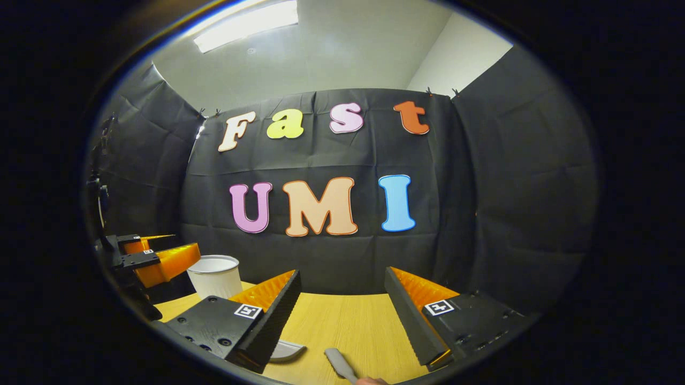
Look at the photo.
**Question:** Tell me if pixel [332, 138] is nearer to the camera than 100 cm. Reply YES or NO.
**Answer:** YES

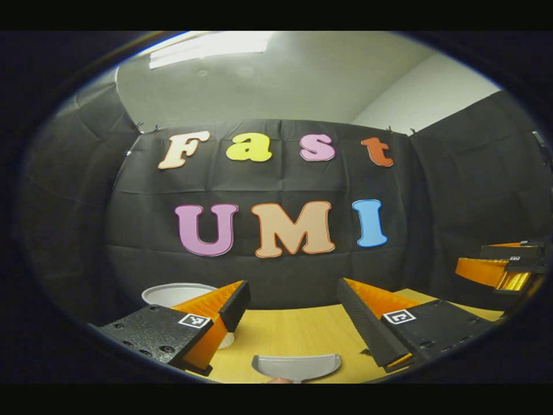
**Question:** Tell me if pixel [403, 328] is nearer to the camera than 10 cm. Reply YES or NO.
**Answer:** YES

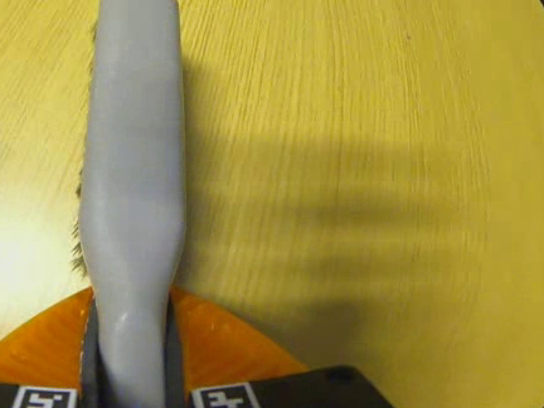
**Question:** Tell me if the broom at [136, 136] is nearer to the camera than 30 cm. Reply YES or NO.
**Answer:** YES

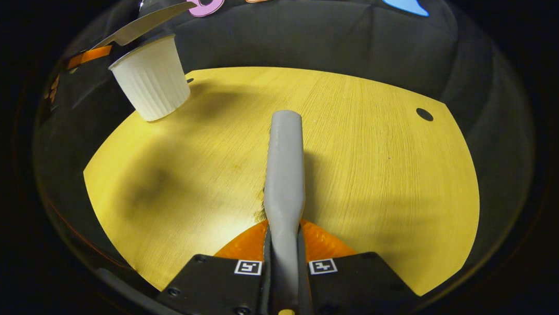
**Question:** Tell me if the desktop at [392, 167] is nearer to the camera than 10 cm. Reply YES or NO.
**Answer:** NO

